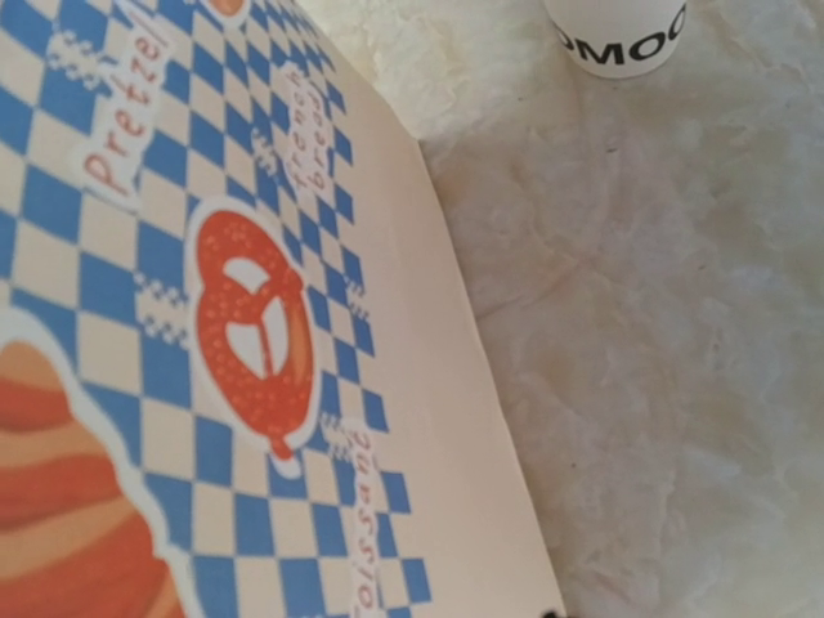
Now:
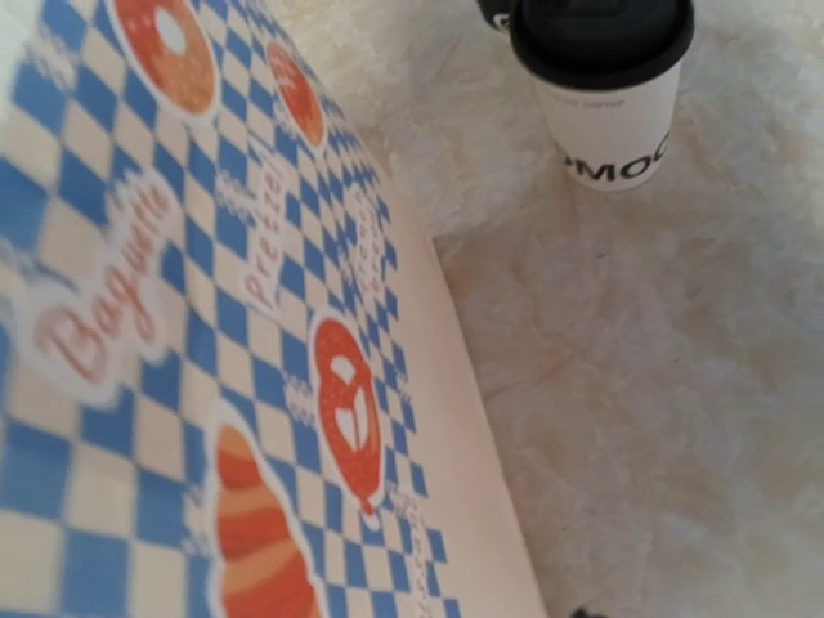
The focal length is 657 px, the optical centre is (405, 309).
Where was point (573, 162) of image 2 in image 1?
[574, 45]
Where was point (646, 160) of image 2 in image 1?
[660, 37]
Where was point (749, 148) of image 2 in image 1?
[782, 24]
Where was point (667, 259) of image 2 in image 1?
[689, 151]
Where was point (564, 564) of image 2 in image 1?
[572, 508]
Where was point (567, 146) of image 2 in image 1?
[565, 25]
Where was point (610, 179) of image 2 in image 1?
[619, 62]
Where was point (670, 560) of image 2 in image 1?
[695, 503]
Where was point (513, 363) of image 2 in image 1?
[511, 276]
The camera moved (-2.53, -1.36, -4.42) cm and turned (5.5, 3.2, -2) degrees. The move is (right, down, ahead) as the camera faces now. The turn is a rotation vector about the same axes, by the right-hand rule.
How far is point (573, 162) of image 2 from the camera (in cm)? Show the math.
In image 1: (574, 45)
Lens distortion: too large to triangulate
Depth ≈ 36.1 cm
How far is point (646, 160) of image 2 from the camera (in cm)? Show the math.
In image 1: (660, 37)
Lens distortion: too large to triangulate
Depth ≈ 34.7 cm
